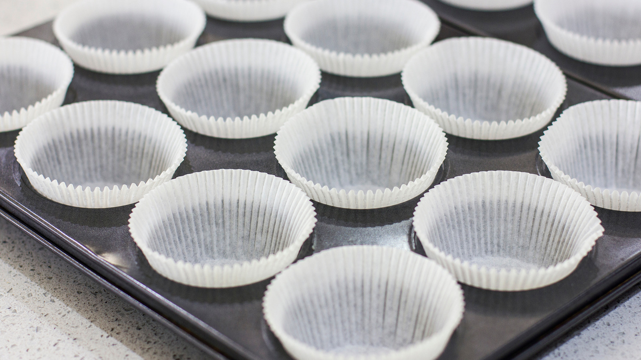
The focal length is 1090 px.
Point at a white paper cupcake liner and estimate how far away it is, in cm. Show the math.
Position in the image: (506, 229)
Edge pixels: (413, 223), (601, 235)
Size in the image = sqrt((601 - 413)^2 + (235 - 223)^2) = 188 px
Actual size ≈ 7.2 cm
Distance = focal length * actual size / size in the image = 1090 * 7.2 / 188 = 41.7 cm
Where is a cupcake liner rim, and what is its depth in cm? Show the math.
Position in the image: (513, 270)
Edge pixels: (413, 224), (585, 255)
Size in the image = sqrt((585 - 413)^2 + (255 - 224)^2) = 175 px
Actual size ≈ 6.1 cm
Distance = focal length * actual size / size in the image = 1090 * 6.1 / 175 = 38.0 cm
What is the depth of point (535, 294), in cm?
38.4
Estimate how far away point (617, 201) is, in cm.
41.8
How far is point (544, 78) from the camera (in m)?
0.491
